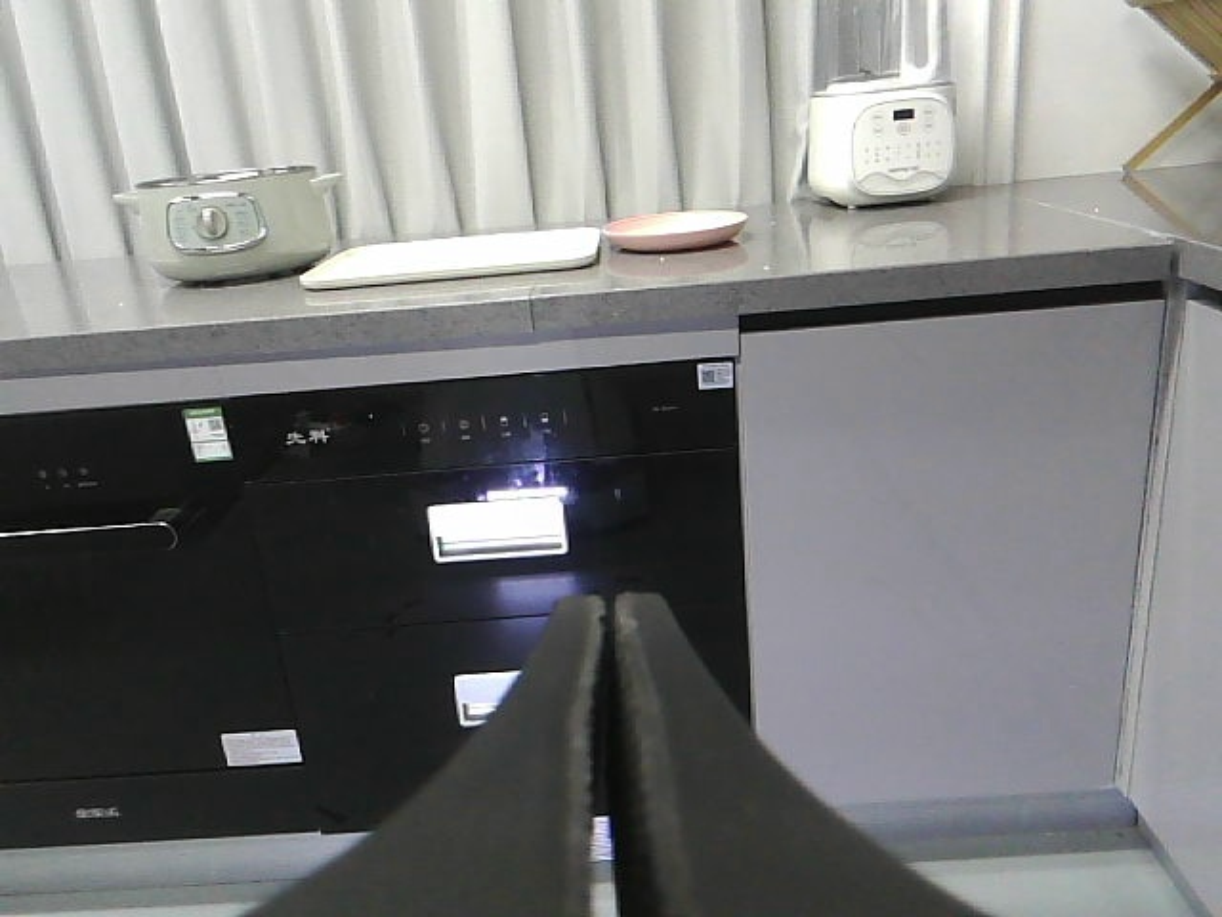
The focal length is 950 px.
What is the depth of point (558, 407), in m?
1.09
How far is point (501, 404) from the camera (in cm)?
109.4
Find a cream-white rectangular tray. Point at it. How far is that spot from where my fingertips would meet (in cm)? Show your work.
Where the fingertips would meet: pixel (610, 665), depth: about 12.0 cm
Cream-white rectangular tray: pixel (545, 249), depth: about 127.3 cm
Forward = object depth - fingertip depth = 127.3 - 12.0 = 115.3 cm
Right of the fingertips: about -8.7 cm
Down from the fingertips: about -27.1 cm
Total distance = sqrt(forward^2 + right^2 + down^2) = sqrt(115.3^2 + (-8.7)^2 + (-27.1)^2) = 118.8 cm
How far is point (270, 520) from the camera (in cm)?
114.9
